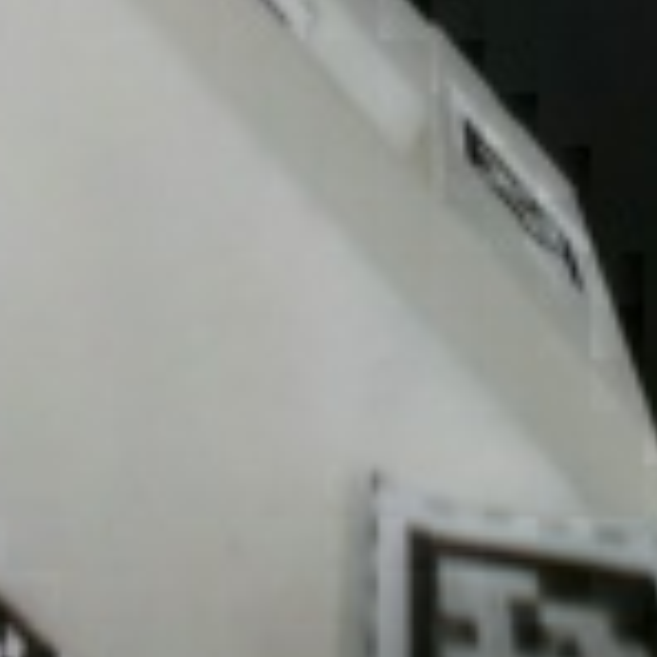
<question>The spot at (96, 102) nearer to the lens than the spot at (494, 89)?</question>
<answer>Yes.</answer>
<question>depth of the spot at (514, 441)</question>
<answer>Approx. 8.1 centimeters.</answer>
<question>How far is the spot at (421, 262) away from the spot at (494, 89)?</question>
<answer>Approx. 9.3 centimeters.</answer>
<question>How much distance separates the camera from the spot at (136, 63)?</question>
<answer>Approx. 7.8 centimeters.</answer>
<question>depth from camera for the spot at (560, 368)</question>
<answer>Approx. 9.8 centimeters.</answer>
